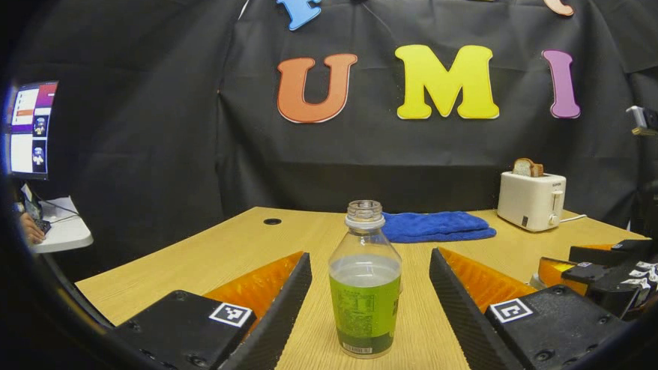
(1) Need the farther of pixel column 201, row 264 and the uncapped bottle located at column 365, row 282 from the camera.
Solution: pixel column 201, row 264
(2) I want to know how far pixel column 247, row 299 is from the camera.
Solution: 104 mm
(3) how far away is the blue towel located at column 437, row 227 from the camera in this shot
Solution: 512 mm
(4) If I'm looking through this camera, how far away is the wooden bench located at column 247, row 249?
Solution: 487 mm
